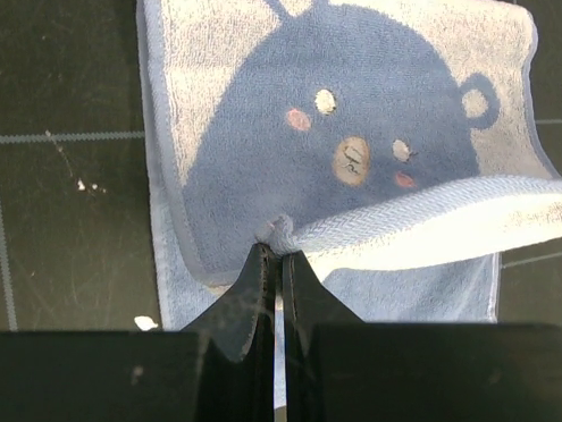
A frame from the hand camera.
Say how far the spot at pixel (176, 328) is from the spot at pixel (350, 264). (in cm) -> 11.6 centimeters
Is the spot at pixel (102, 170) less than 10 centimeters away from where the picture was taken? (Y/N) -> N
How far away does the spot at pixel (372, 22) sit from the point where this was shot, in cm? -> 24.5 centimeters
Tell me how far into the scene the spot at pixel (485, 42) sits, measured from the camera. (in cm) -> 28.6 centimeters
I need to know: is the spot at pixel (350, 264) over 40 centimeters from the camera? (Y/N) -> N
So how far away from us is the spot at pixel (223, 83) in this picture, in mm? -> 219 millimeters
